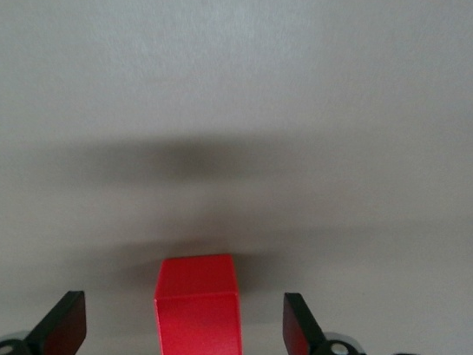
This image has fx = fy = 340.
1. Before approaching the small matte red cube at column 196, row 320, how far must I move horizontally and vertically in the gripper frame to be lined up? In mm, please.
right: 4, down: 25
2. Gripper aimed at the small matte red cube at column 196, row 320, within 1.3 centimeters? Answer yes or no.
no
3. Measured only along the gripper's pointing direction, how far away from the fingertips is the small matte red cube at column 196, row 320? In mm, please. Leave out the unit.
26
